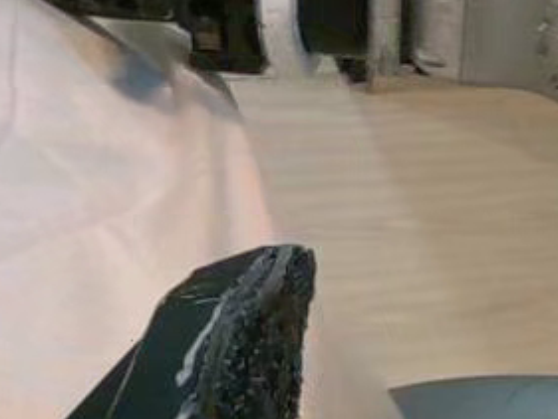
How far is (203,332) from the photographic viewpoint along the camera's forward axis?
8.0 cm

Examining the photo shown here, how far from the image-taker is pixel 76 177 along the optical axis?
0.241m

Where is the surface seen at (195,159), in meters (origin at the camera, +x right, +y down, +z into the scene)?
(-0.027, -0.016, 0.272)

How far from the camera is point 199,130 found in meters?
0.283

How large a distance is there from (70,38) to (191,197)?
0.076 meters

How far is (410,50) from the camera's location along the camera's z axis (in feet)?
0.911

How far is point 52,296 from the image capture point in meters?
0.201

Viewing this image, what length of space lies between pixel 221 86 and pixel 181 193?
0.064m

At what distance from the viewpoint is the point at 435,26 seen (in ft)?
0.877

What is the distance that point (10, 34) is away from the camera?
0.900 ft

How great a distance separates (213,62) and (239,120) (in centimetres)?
2.5

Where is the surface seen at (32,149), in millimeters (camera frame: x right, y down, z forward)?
(-69, -17, 241)

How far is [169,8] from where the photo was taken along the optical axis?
10.60 inches

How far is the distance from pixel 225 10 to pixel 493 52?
3.81 inches

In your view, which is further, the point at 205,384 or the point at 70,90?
the point at 70,90

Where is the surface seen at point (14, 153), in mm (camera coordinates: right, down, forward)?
(-73, -16, 236)

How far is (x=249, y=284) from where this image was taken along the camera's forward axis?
90 millimetres

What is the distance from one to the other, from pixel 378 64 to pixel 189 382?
23.1 cm
